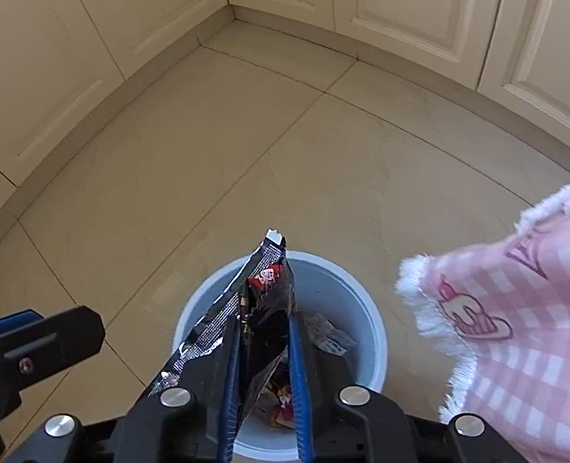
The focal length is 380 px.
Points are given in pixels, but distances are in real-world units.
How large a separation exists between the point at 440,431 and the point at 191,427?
5.5cm

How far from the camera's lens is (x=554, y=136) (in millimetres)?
683

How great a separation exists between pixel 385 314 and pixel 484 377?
47.4 cm

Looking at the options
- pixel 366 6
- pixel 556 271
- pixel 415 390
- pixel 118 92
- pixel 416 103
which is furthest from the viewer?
pixel 118 92

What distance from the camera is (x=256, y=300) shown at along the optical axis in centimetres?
12.8

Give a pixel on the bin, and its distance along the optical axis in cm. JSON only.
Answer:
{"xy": [359, 306], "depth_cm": 42.9}

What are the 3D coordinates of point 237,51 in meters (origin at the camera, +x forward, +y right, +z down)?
(1.067, -0.143, -0.558)

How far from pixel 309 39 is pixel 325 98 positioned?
266mm

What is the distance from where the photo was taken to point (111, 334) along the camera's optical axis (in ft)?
2.31

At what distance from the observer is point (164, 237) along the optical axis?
0.79 meters

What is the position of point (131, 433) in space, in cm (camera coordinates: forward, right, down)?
(6.3, -3.0, 4.1)

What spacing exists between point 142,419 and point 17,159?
1.01 meters

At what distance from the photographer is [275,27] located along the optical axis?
1069 mm

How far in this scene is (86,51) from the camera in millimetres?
796

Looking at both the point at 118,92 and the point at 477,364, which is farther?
the point at 118,92

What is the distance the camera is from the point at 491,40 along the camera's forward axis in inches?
24.82

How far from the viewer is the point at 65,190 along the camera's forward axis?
90.7 cm

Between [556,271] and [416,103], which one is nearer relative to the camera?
[556,271]
